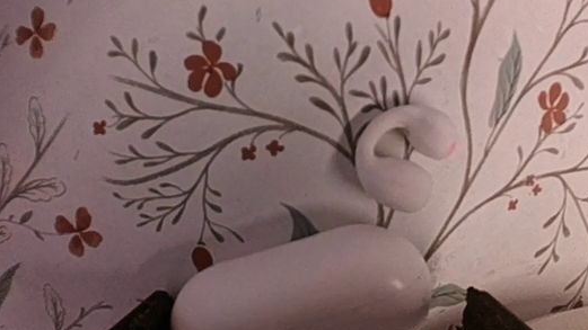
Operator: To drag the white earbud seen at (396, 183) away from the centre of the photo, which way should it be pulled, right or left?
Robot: Right
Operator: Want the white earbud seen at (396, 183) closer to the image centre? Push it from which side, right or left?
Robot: Right
